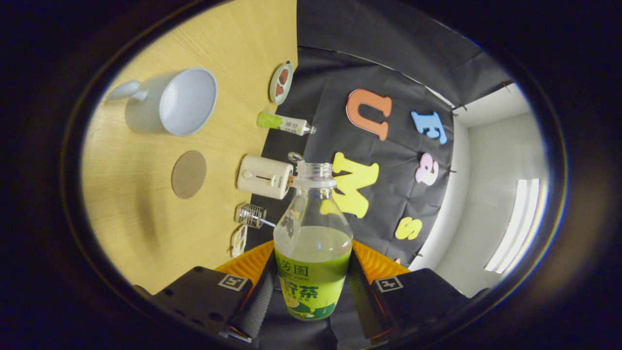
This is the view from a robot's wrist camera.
the spot at pixel (371, 112) distance from the uncapped bottle at (312, 253) (millimeters) ... 914
depth of the uncapped bottle at (312, 253) (millimeters) ... 93
the spot at pixel (380, 111) z-depth (millimeters) ... 795
d(the spot at pixel (395, 246), the spot at pixel (309, 288)) (millimeters) ... 1123
more distant: the spot at pixel (267, 139) or the spot at pixel (286, 119) ... spot at pixel (267, 139)
nearest to cam (the spot at pixel (395, 246)|the spot at pixel (371, 112)) ... spot at pixel (371, 112)
